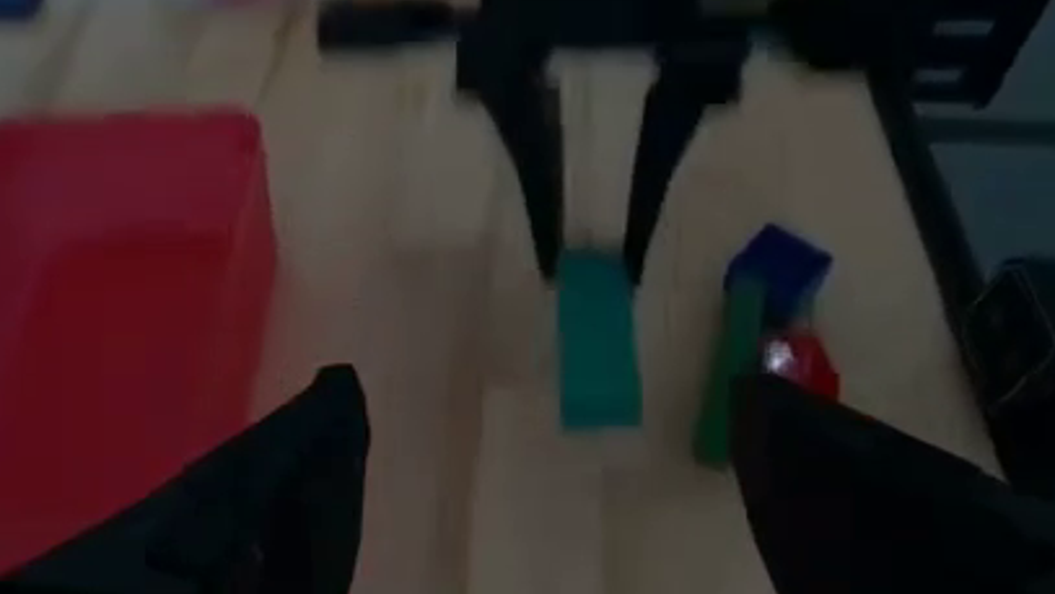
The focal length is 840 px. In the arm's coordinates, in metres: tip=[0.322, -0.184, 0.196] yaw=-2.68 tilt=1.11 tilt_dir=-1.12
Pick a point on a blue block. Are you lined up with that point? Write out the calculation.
Blue block: at (784, 273)
Going straight down, the gripper lands: below the image
Error right in the image ~ 0.115 m
Error up in the image ~ 0.174 m
Image right, in the arm's axes = (cos(yaw), sin(yaw)) = (cos(-2.68), sin(-2.68)) = (-0.895, -0.445)
Image up, in the arm's axes = (-sin(yaw), cos(yaw)) = (0.445, -0.895)
Move = error right * image right + error up * image up = 0.115 * (-0.895, -0.445) + 0.174 * (0.445, -0.895) = (-0.025, -0.207) m
New position = tip + move = (0.322, -0.184) + (-0.025, -0.207) = (0.297, -0.391) m
Distance to move = sqrt((-0.025)**2 + (-0.207)**2) = 0.209 m
Lined up (within 0.02 m)? 0.209 >= 0.02, so no
